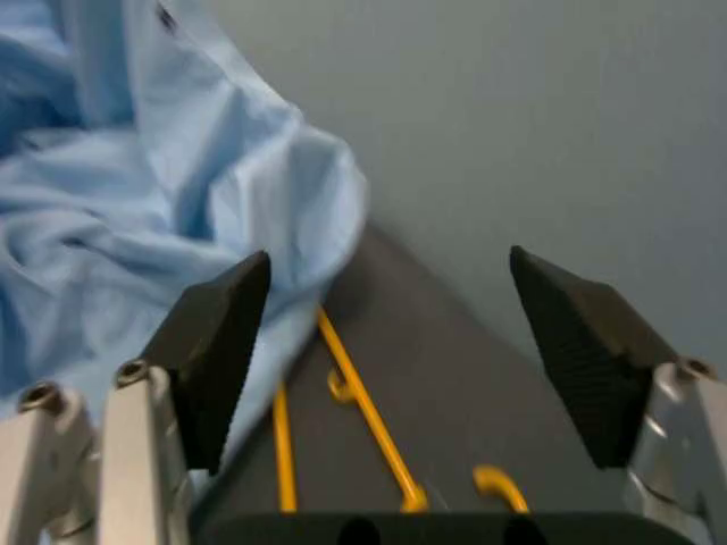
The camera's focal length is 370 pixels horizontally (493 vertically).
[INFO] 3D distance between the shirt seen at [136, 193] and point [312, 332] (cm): 20.9
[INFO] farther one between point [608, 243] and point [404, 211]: point [404, 211]
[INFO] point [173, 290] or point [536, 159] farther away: point [536, 159]
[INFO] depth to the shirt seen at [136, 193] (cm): 37.7
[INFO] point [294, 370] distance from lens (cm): 35.2
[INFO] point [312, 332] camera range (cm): 38.2
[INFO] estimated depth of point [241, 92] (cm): 33.5
